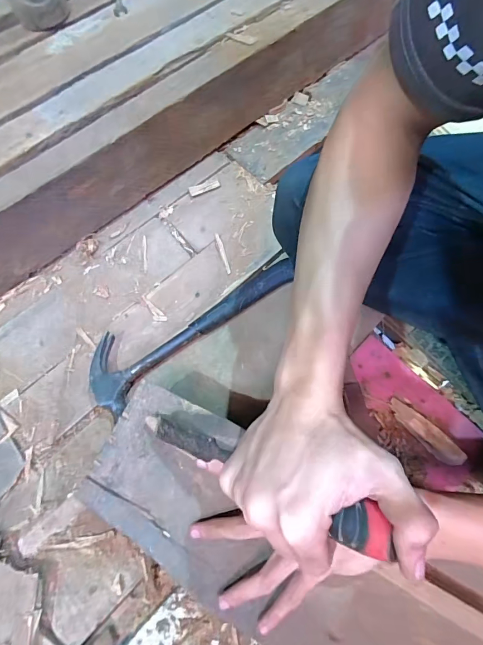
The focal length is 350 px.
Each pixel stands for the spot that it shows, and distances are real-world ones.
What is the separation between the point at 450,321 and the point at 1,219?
559mm

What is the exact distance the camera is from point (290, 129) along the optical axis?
61.7cm

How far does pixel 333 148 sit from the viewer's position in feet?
0.862

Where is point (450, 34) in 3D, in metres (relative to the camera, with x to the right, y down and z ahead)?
(0.119, -0.163, 0.171)

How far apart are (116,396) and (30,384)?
0.449 feet

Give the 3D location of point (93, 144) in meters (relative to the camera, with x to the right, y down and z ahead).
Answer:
(-0.212, -0.257, 0.481)

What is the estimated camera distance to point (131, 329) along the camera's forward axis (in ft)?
1.724

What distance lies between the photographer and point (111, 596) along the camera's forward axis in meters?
0.438

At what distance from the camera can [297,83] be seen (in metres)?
0.625

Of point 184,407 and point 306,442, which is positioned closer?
point 306,442

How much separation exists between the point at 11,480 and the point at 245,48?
0.703 metres

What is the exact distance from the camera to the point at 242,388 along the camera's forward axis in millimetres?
488

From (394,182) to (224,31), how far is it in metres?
0.504

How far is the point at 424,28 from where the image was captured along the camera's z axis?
0.181 m

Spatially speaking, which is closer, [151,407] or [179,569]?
[179,569]

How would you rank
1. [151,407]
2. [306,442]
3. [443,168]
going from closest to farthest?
[306,442], [443,168], [151,407]

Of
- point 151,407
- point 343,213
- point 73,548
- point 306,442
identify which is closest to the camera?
point 306,442

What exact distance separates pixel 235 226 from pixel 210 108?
20.3 centimetres

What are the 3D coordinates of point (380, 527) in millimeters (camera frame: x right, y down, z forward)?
(75, 107, 202)

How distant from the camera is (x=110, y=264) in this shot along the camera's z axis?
56.2 cm

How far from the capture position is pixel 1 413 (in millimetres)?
501

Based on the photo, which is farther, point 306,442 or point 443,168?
point 443,168
